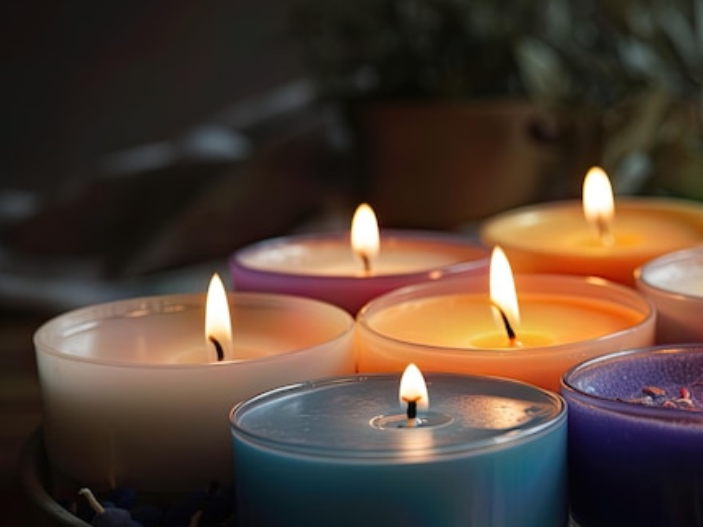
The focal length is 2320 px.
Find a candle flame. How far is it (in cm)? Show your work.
Pixel: (503, 291)
Endpoints: (495, 248), (513, 340)
Size in the image = √((513 - 495)² + (340 - 248)²) = 94 px
Actual size ≈ 2.4 cm
Depth = focal length · actual size / size in the image = 2320 · 2.4 / 94 = 59.2 cm
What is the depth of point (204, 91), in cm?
113.0
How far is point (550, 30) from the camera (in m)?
0.834
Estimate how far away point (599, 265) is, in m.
0.656
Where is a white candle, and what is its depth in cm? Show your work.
Pixel: (171, 381)
Endpoints: (44, 423), (350, 326)
Size in the image = √((350 - 44)² + (423 - 326)²) = 321 px
Actual size ≈ 7.8 cm
Depth = focal length · actual size / size in the image = 2320 · 7.8 / 321 = 56.4 cm
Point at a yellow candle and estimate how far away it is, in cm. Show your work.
Pixel: (484, 334)
Endpoints: (357, 334), (653, 321)
Size in the image = √((653 - 357)² + (334 - 321)²) = 296 px
Actual size ≈ 7.7 cm
Depth = focal length · actual size / size in the image = 2320 · 7.7 / 296 = 60.4 cm
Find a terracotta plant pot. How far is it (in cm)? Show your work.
Pixel: (466, 160)
Endpoints: (358, 166), (596, 150)
Size in the image = √((596 - 358)² + (166 - 150)²) = 239 px
Actual size ≈ 8.5 cm
Depth = focal length · actual size / size in the image = 2320 · 8.5 / 239 = 82.5 cm
